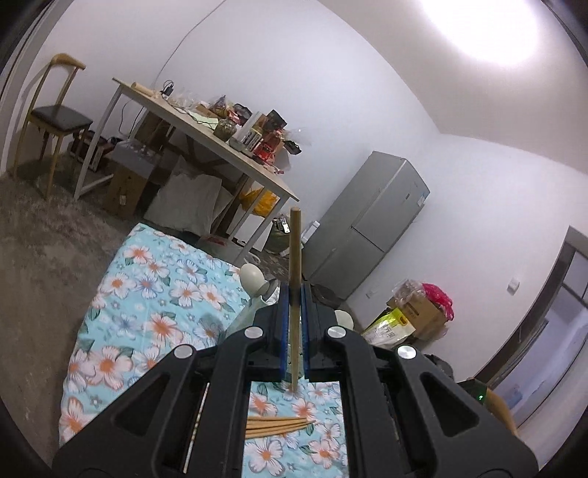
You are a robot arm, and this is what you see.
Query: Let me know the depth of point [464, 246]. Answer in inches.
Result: Approximately 68.0 in.
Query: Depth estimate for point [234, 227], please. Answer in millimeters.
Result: Approximately 1873 mm.
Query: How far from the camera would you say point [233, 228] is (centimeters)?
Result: Approximately 187.2 cm.
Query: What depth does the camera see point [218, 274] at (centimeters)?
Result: Approximately 53.1 cm.
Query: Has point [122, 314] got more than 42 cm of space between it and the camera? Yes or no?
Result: No.
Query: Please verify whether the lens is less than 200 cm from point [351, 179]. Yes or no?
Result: No.
